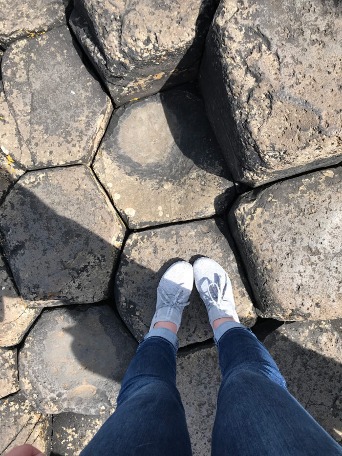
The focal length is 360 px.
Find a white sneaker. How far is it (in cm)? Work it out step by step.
Position in the image: (215, 289)
Opposite edges: (202, 257), (225, 317)
Span in the image = √((225 − 202)² + (317 − 257)²) = 64 px
Real span ≈ 18.5 cm
Distance = focal length × real span / span in the image = 360 × 18.5 / 64 = 104.1 cm
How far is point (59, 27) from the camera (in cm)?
104.6
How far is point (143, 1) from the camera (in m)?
0.892
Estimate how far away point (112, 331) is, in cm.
116.4
